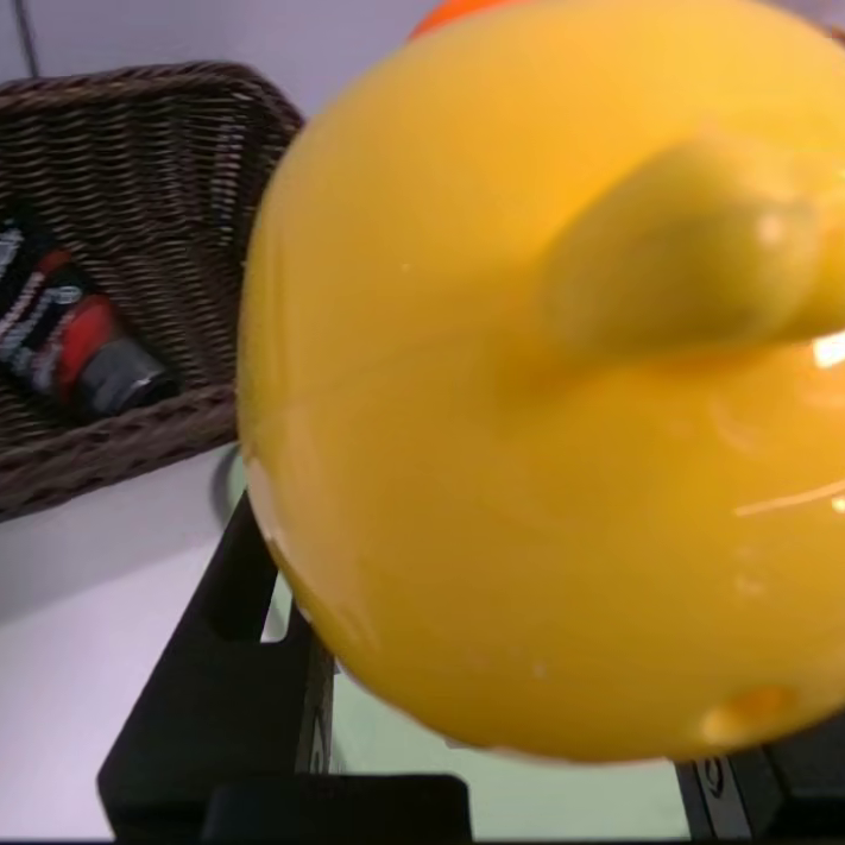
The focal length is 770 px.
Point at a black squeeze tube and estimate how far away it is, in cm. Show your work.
Location: (25, 307)
Edge pixels: (15, 379), (102, 292)
Span in pixels = sqrt((102 - 15)**2 + (379 - 292)**2) = 123 px
Real span ~ 5.8 cm
Distance = focal length * real span / span in pixels = 770 * 5.8 / 123 = 36.3 cm
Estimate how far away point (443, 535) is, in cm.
6.6
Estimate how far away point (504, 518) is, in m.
0.064
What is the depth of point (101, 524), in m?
0.369
